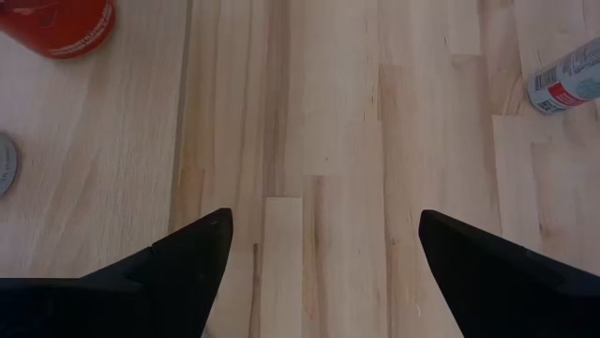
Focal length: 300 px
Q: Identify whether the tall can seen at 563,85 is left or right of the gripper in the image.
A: Should be right.
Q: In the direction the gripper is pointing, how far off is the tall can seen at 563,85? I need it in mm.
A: About 246 millimeters, forward only.
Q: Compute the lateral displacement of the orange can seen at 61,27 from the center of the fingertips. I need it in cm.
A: Roughly 15.8 centimeters to the left for the orange can seen at 61,27.
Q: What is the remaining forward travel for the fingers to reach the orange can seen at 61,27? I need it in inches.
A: Approx. 4.2 inches.
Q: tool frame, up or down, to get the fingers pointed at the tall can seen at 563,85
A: In the gripper frame, pointing straight at the tall can seen at 563,85 requires the gripper to move up.
